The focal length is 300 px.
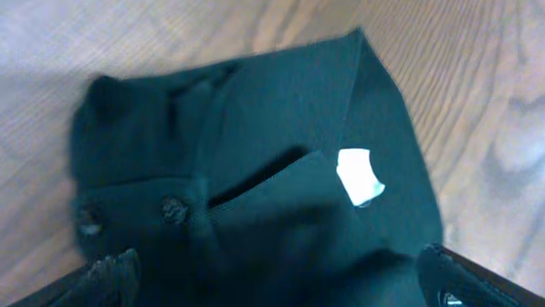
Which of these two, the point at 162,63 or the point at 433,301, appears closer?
the point at 433,301

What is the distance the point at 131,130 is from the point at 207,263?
0.350ft

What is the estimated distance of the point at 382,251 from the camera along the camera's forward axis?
0.201 meters

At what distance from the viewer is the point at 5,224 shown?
0.186 metres

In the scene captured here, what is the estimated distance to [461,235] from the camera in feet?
0.670

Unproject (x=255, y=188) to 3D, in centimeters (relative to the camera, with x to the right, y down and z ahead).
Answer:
(-1.2, 2.5, 20.9)

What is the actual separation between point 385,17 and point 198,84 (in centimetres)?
18.4

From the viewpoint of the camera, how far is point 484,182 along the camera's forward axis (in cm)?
22.0

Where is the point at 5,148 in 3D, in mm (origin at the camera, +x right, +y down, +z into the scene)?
(-181, -3, 203)

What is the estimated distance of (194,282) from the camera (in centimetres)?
18.4

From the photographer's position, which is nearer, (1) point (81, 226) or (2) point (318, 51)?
(1) point (81, 226)

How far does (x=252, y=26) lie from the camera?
257mm

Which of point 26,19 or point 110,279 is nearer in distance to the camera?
point 110,279

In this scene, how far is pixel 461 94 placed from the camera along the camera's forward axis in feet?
0.817

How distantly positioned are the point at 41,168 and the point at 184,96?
10.6 centimetres

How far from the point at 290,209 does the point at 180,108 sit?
4.33 inches

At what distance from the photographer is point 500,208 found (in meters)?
0.214

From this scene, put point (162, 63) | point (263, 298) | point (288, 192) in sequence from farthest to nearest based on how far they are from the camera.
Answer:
point (162, 63), point (288, 192), point (263, 298)

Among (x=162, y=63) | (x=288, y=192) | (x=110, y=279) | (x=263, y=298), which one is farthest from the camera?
(x=162, y=63)

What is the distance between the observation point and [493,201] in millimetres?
215

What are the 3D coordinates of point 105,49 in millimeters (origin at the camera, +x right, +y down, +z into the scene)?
(-133, -82, 238)

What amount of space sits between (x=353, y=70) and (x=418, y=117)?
0.065 meters

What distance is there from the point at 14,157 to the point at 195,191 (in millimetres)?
124
